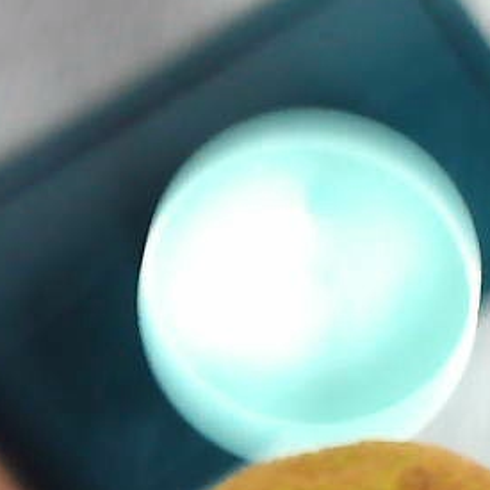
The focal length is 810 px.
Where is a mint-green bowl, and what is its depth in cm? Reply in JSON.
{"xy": [309, 284], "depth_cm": 34.4}
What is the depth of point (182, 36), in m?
0.345
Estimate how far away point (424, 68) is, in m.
0.354
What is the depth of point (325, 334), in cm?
33.8
